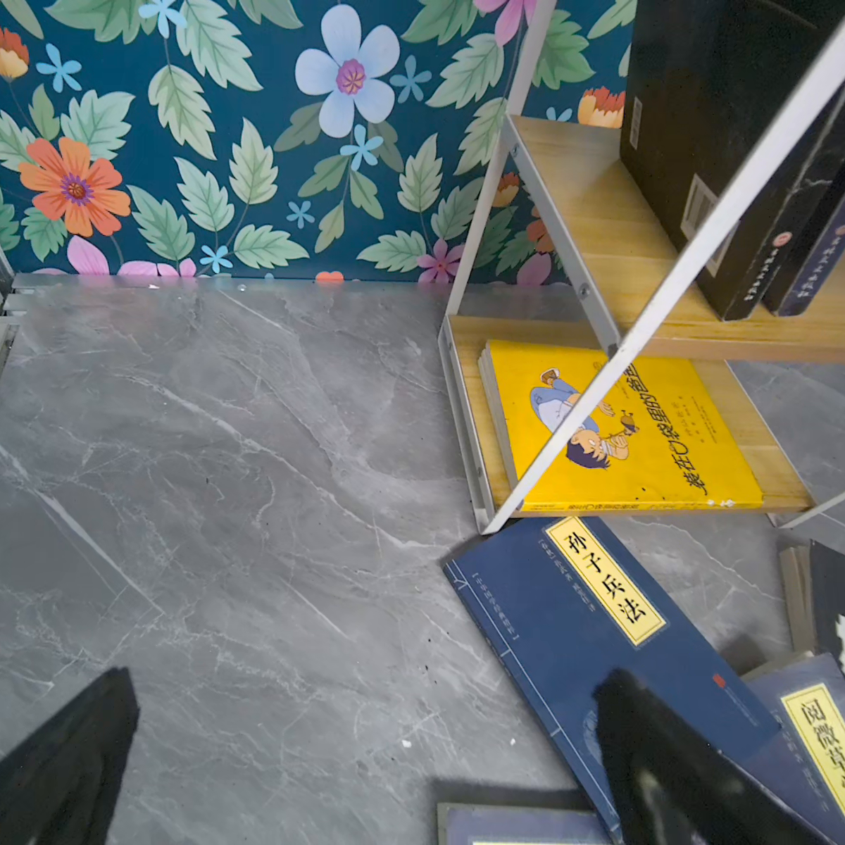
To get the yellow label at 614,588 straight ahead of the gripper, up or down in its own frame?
down
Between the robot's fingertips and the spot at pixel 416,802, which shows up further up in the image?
the robot's fingertips
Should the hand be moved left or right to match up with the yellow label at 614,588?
right
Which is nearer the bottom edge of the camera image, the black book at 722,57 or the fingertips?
the fingertips
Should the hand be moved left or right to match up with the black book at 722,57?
right
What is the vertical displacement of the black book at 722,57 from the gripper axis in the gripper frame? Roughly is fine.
127mm up
